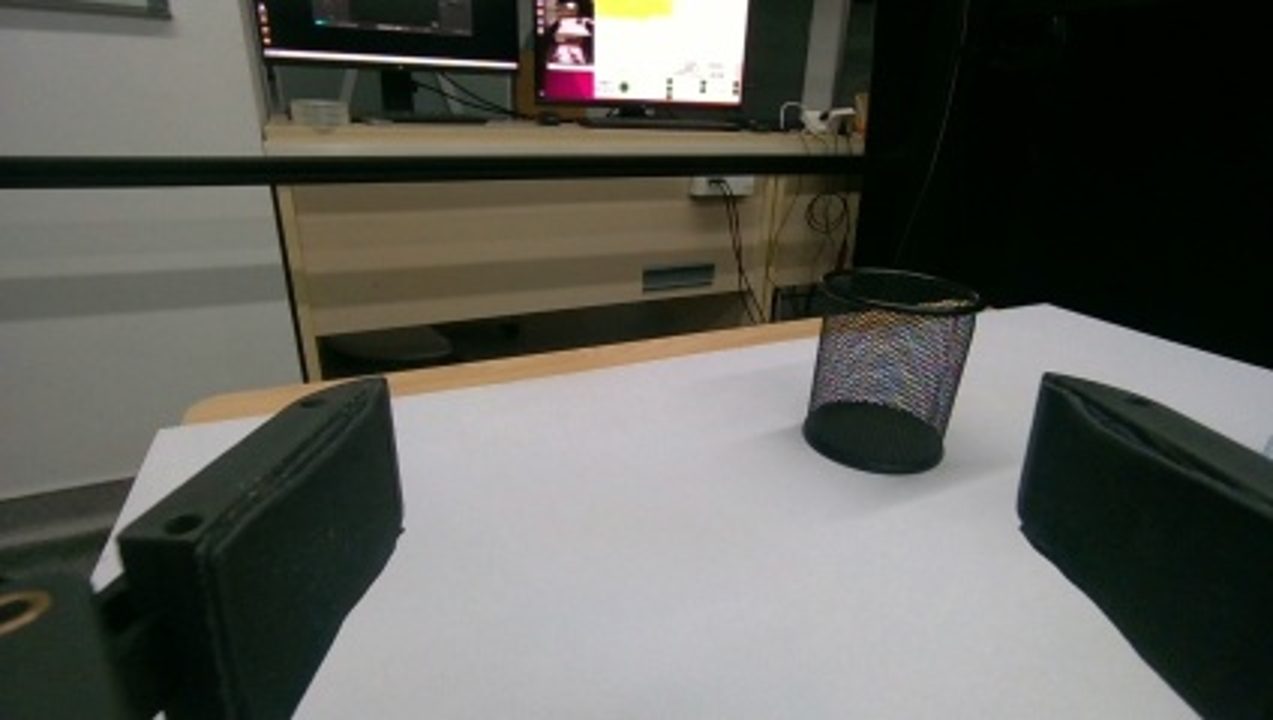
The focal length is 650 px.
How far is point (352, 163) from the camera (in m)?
1.01
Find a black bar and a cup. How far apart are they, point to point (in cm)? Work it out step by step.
Black bar: pixel (37, 172), depth ≈ 84.1 cm
Cup: pixel (899, 316), depth ≈ 33.0 cm
Gap in the image plane ≈ 93.9 cm
Depth gap = 84.1 − 33.0 = 51.1 cm
Total distance = √(gap in the image plane² + depth gap²) = √(93.9² + 51.1²) = 106.9 cm
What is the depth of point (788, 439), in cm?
39.8
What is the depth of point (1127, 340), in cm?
60.4
